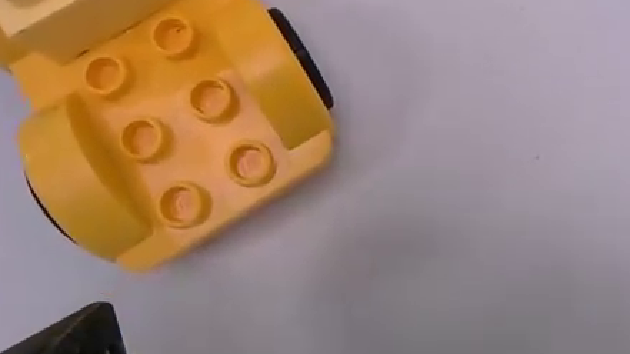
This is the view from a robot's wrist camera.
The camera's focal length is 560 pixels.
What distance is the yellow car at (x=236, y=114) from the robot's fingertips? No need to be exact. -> ~5 cm.
